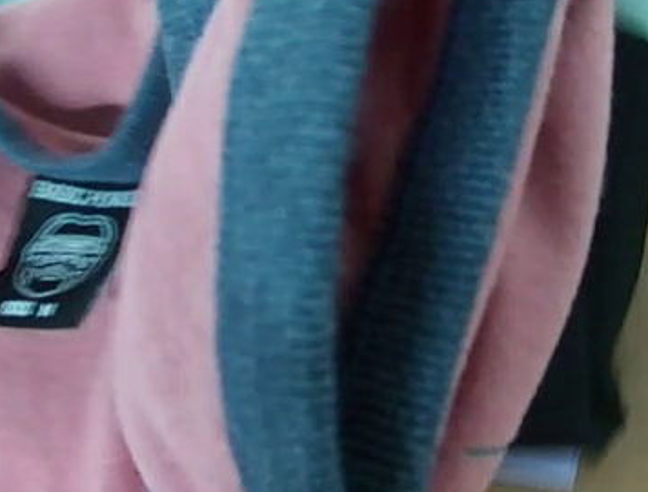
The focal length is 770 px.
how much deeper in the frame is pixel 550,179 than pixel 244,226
About 1.6in.
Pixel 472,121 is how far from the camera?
About 3.3in.
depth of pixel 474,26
About 3.3in.
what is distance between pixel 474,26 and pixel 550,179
About 1.2in.
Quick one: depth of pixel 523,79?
About 3.3in.
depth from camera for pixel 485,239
About 3.3in.
